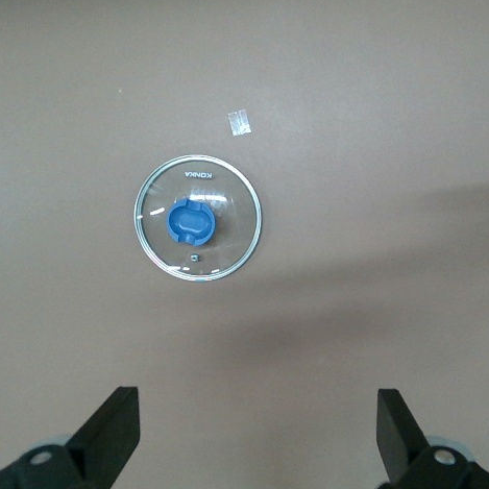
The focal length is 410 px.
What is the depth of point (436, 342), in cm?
57.7
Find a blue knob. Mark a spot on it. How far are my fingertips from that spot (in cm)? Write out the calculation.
Where the fingertips would meet: pixel (260, 396), depth ≈ 16.4 cm
Blue knob: pixel (191, 222), depth ≈ 50.8 cm
Forward = object depth - fingertip depth = 50.8 - 16.4 = 34.4 cm
Right of the fingertips ≈ -10.8 cm
Down from the fingertips ≈ -8.8 cm
Distance = √(forward² + right² + down²) = √(34.4² + (-10.8)² + (-8.8)²) = 37.1 cm
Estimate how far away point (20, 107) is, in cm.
53.4
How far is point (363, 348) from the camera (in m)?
0.579
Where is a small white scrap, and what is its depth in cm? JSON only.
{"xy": [239, 121], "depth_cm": 53.6}
